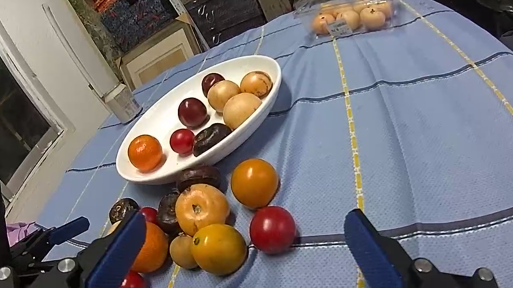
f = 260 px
Operator: Pulling a string tight with the red tomato near (272,229) as the anchor and the pale round fruit near (180,246) as the far end, which way does it stretch in the image, left or right?
Robot: left
Operator: If the pale round fruit near (180,246) is struck on the side facing away from the red tomato near (272,229), which way does it get knocked from the camera's view, right or left?
Robot: right
Operator: To shove the white plate near (159,121) toward the middle of the image, which side of it do you press on, left or right?
Robot: left
Operator: Suppose the white plate near (159,121) and a cup placed at the exact middle of the image trade positions. Which way does the cup travel, right or left?
Robot: left
